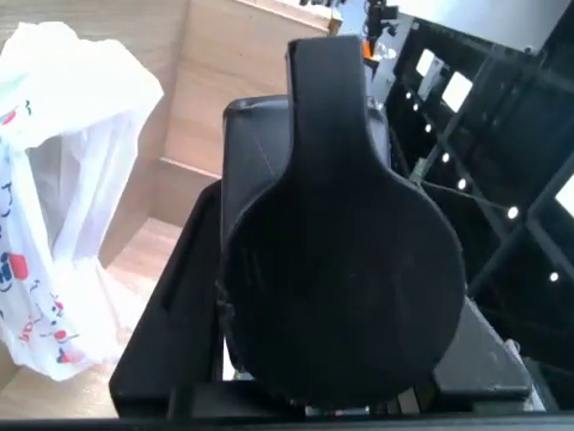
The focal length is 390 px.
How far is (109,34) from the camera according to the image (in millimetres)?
433

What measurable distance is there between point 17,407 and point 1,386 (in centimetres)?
3.6

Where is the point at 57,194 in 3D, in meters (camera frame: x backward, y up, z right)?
(-0.418, 0.024, -0.256)

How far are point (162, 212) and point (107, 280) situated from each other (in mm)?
341

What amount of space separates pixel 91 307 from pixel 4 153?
0.26 m

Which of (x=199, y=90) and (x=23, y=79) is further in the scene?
(x=199, y=90)

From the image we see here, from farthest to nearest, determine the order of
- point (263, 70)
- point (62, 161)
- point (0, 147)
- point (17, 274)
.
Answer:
point (263, 70) > point (62, 161) > point (17, 274) > point (0, 147)

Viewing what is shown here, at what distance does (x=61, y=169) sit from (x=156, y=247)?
13.86 inches

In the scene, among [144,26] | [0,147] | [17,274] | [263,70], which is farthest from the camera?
[263,70]

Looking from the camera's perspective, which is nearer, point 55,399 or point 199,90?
point 55,399

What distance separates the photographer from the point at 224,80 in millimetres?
712

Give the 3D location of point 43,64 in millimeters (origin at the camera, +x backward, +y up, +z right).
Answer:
(-280, 115, -184)

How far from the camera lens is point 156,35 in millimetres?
556

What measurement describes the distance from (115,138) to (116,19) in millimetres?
145

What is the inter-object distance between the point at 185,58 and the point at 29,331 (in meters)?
0.53

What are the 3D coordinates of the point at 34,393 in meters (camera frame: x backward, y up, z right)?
(-0.446, -0.215, -0.304)

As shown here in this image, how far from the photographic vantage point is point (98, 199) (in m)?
0.47

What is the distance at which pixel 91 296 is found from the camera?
47.5 centimetres

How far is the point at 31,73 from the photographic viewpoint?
0.904 feet

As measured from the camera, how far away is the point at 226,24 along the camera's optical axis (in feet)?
2.19

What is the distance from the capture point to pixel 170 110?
2.432 feet

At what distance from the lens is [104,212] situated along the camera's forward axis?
485 mm

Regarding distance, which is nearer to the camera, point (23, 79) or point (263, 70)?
point (23, 79)
